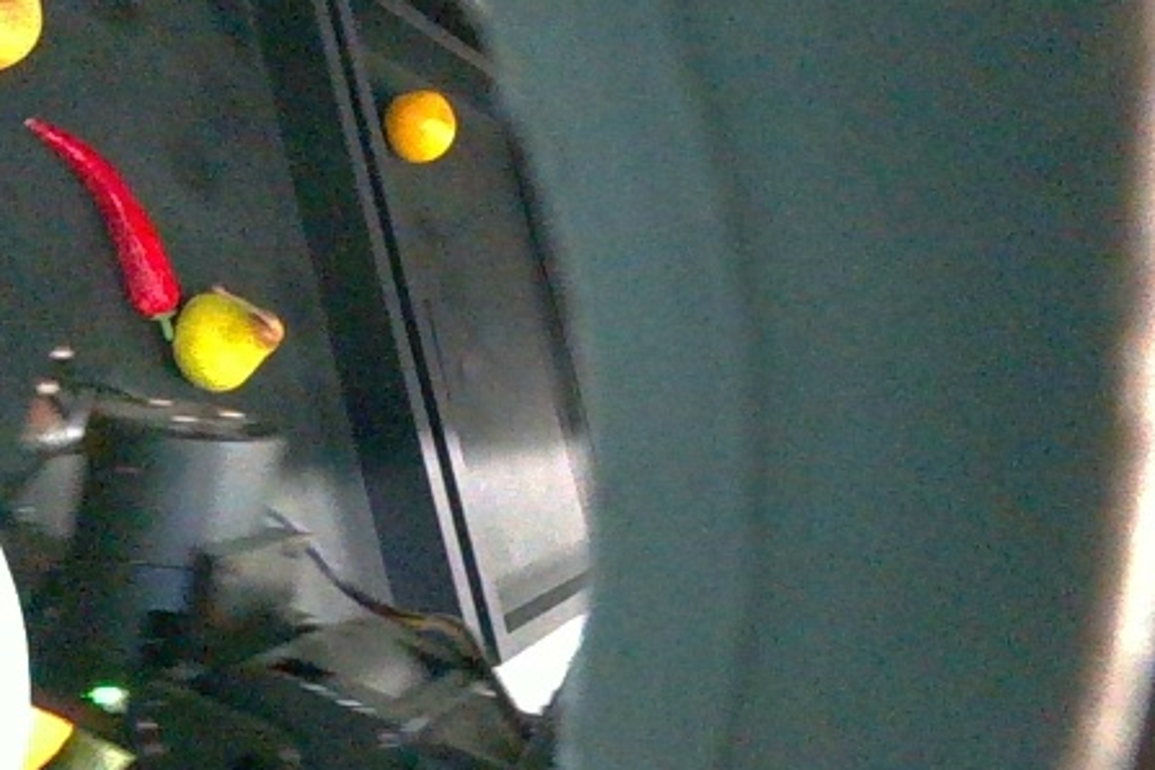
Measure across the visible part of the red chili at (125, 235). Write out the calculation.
Actual size ≈ 14.0 cm
Opposite edges: (61, 126), (170, 311)
Size in the image = √((170 − 61)² + (311 − 126)²) = 215 px
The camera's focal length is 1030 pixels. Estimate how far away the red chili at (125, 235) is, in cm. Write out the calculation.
Depth = focal length × actual size ÷ size in the image = 1030 × 14.0 ÷ 215 = 67.1 cm
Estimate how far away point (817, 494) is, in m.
0.063
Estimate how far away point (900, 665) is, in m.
0.064
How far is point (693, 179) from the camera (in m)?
0.063
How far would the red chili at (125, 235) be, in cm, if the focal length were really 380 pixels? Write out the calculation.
Depth = focal length × actual size ÷ size in the image = 380 × 14.0 ÷ 215 = 24.7 cm
